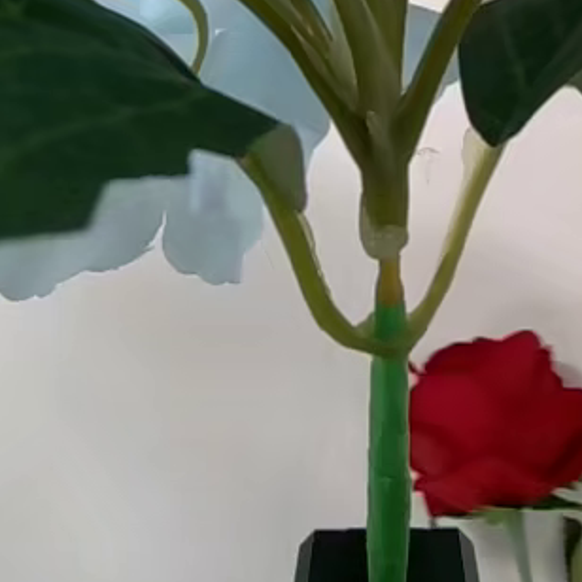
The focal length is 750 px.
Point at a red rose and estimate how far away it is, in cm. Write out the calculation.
Location: (475, 426)
Edge pixels: (488, 339), (517, 504)
Apparent span = √((517 − 488)² + (504 − 339)²) = 168 px
Physical span ≈ 6.0 cm
Distance from the camera = focal length × physical span / apparent span = 750 × 6.0 / 168 = 26.8 cm
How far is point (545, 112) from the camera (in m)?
0.34
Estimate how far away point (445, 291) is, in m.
0.34
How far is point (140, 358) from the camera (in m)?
0.46
